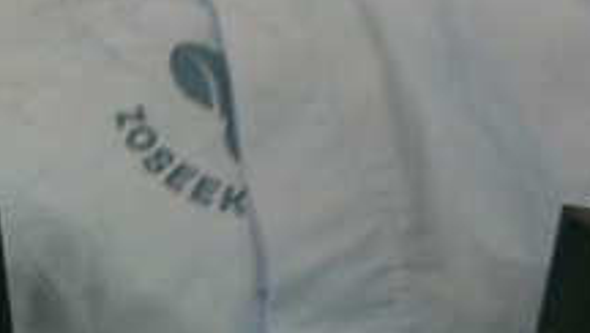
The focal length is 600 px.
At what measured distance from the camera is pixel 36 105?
128 millimetres

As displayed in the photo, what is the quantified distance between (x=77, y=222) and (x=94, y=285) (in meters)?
0.012

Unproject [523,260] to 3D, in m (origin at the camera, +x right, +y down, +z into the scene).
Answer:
(0.036, 0.015, 0.099)

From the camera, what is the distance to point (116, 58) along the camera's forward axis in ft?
0.438

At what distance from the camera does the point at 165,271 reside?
93mm

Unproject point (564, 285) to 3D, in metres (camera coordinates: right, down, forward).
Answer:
(0.038, 0.017, 0.089)

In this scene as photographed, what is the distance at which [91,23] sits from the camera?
143 mm

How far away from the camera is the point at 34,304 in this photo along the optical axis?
0.091 m

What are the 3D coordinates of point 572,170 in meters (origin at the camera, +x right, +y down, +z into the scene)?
(0.046, 0.001, 0.105)

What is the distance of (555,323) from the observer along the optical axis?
0.299ft

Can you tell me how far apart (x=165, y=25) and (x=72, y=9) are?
29 mm

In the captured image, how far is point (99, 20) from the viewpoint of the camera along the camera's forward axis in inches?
5.67

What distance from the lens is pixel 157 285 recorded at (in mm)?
92

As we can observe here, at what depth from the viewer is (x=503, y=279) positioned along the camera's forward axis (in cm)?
9.7
